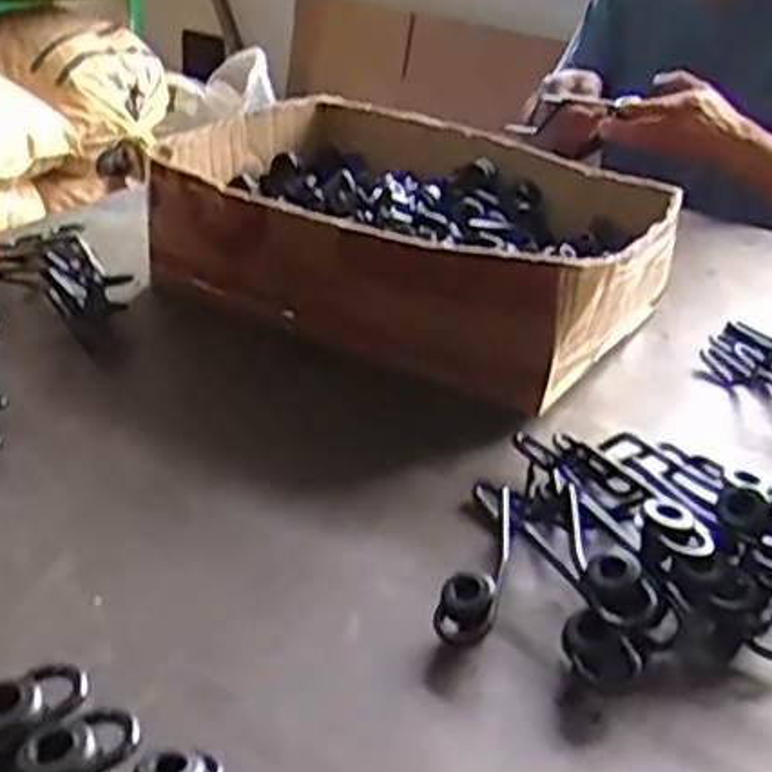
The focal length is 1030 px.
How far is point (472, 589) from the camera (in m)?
0.608
